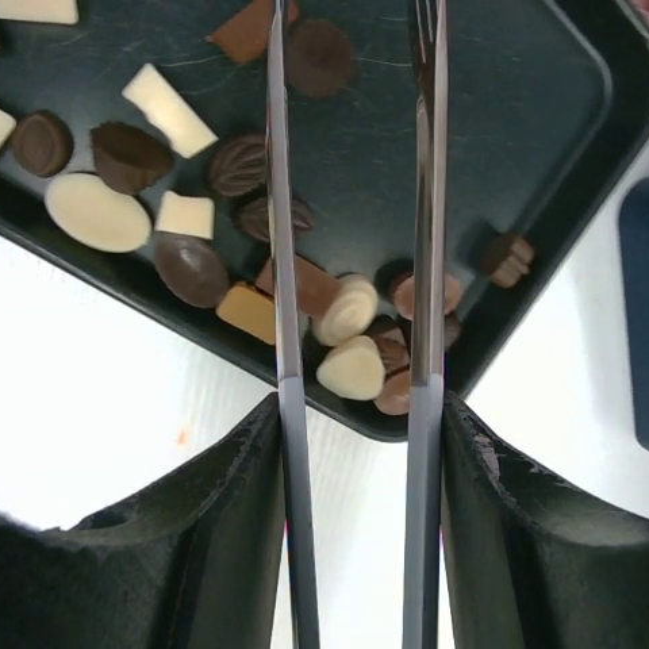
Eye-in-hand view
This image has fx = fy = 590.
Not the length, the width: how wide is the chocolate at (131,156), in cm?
2.9cm
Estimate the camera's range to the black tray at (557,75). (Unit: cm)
29.1cm
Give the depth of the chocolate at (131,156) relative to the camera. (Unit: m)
0.223m
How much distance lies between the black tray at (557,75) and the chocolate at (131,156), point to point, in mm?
206mm
